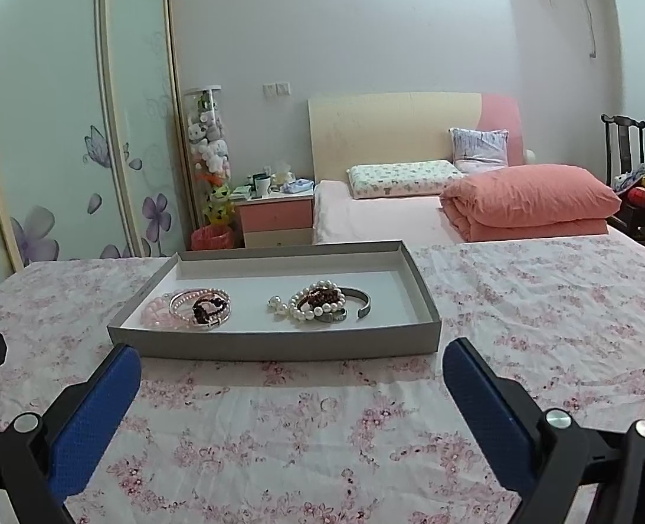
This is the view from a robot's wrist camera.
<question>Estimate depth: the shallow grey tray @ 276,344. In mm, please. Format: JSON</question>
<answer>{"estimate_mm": 312}</answer>
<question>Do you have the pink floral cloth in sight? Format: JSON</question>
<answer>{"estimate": true}</answer>
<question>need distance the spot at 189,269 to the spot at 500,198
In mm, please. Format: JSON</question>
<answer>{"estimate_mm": 1098}</answer>
